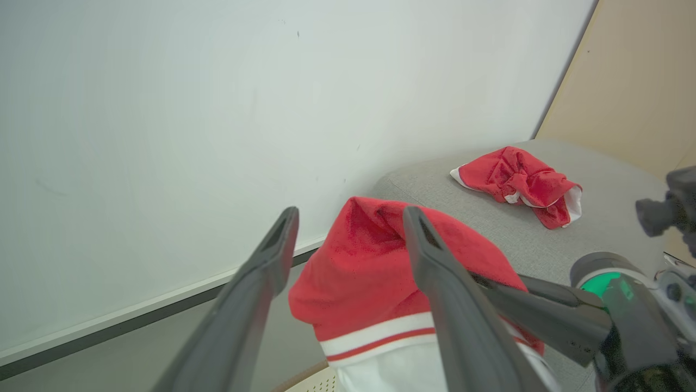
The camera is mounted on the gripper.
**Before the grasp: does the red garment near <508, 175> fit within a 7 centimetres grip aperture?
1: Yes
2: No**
2

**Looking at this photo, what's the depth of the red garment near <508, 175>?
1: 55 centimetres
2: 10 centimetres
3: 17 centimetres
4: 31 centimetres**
1

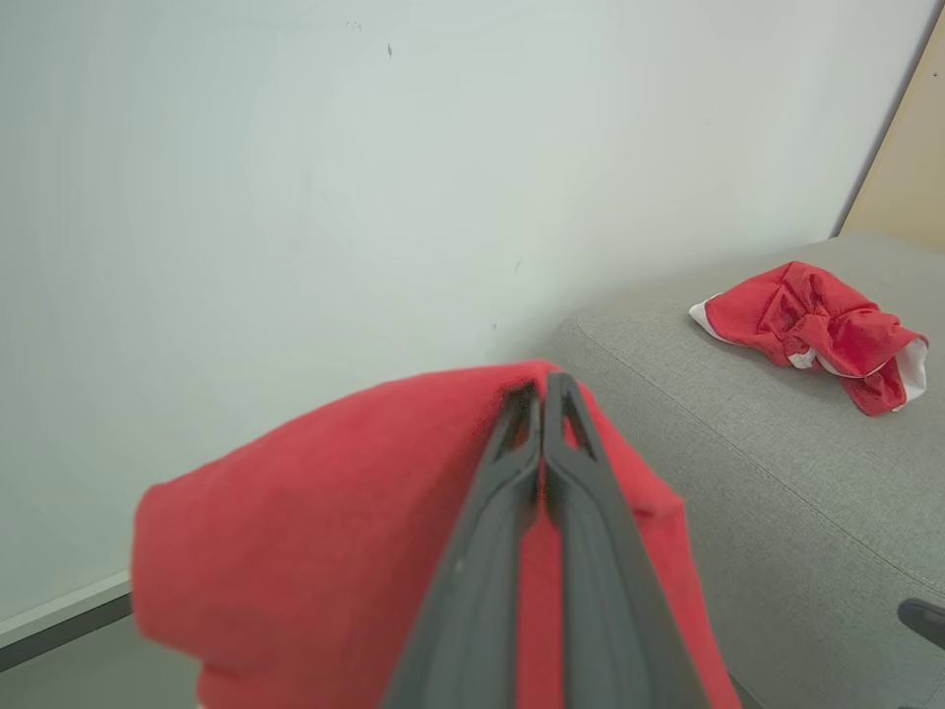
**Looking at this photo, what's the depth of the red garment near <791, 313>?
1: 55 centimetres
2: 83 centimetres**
1

